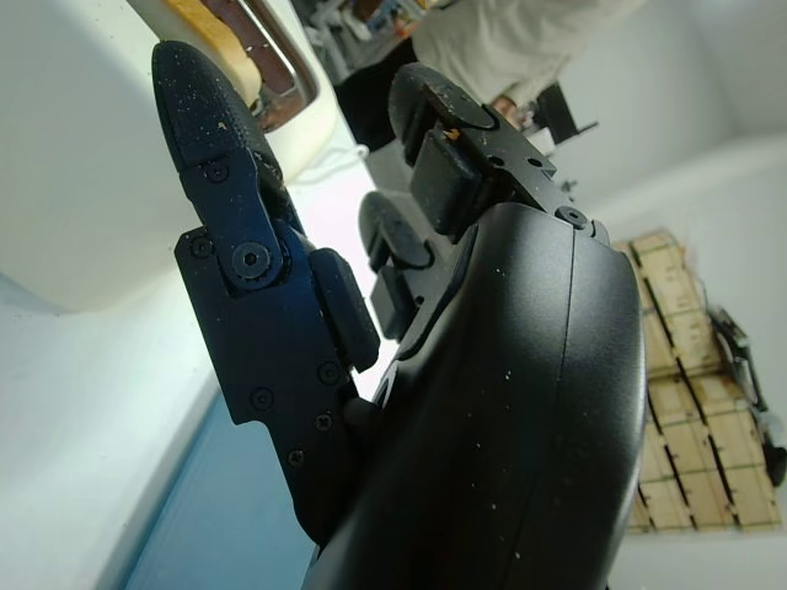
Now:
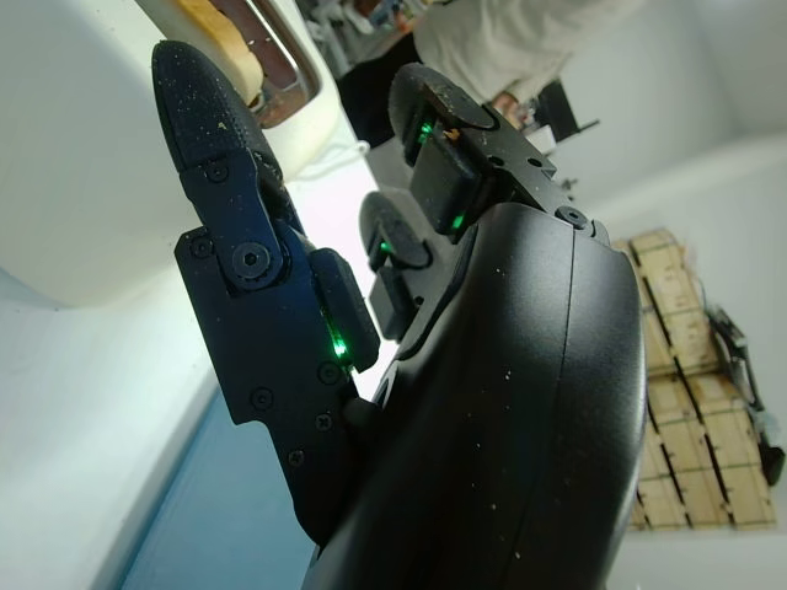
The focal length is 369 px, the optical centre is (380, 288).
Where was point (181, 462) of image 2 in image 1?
[182, 466]
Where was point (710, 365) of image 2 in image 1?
[712, 366]
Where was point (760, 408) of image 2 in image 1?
[764, 408]
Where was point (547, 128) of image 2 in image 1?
[546, 130]
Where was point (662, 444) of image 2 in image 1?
[665, 445]
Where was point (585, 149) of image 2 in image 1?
[585, 150]
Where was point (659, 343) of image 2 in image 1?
[661, 344]
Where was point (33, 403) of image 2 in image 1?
[35, 408]
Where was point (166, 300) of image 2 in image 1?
[167, 304]
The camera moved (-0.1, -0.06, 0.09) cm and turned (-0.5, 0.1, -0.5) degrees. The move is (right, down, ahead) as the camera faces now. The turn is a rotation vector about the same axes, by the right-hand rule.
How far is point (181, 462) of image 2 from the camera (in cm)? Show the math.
Match in image 1: (182, 466)
Lens distortion: small
Corrected for the turn = (182, 466) rotated by (0.5, -0.1, 0.5) degrees = (180, 460)
Disparity in y = 460 − 462 = -2 px, too small to triangulate
Depth by eye ≈ 21.4 cm
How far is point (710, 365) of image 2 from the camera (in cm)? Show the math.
Match in image 1: (712, 366)
Lens distortion: small
Corrected for the turn = (712, 366) rotated by (0.5, -0.1, 0.5) degrees = (710, 365)
Disparity in x = 710 − 710 = 0 px, too small to triangulate
Depth by eye ≈ 263.8 cm
